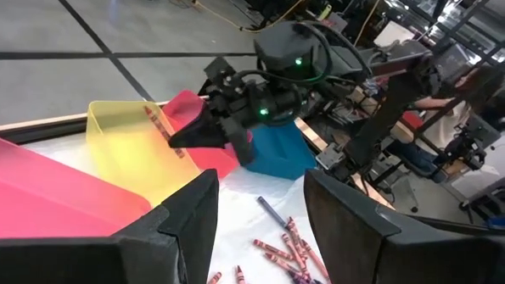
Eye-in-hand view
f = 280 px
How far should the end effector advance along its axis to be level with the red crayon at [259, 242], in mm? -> Looks like 315 mm.
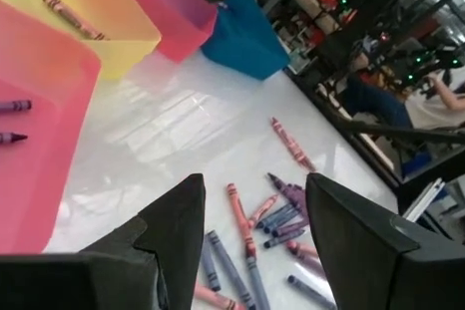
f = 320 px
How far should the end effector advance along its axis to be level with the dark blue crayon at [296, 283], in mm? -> Looks like 190 mm.
